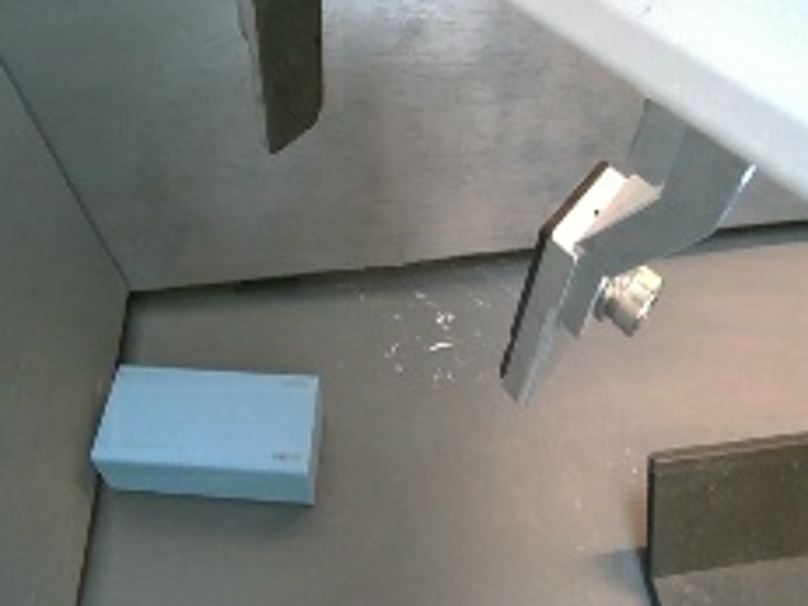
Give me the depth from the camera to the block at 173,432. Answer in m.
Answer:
0.252
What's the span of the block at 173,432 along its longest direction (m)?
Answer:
0.100
